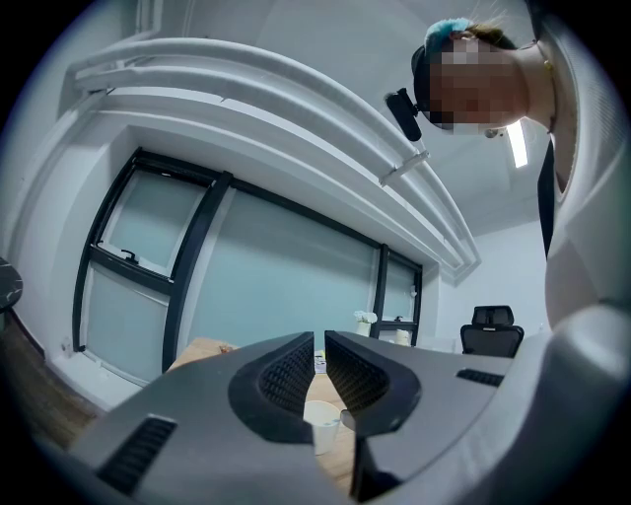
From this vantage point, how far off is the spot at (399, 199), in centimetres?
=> 121.4 centimeters
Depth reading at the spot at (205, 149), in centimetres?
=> 70.3 centimeters
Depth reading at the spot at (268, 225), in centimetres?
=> 110.1 centimeters
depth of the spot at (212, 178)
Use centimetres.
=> 86.8 centimeters
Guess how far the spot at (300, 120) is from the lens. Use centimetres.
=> 68.1 centimeters
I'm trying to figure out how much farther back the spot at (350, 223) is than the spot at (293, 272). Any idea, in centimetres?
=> 21.1 centimeters
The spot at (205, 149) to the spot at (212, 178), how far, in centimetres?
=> 21.3 centimeters
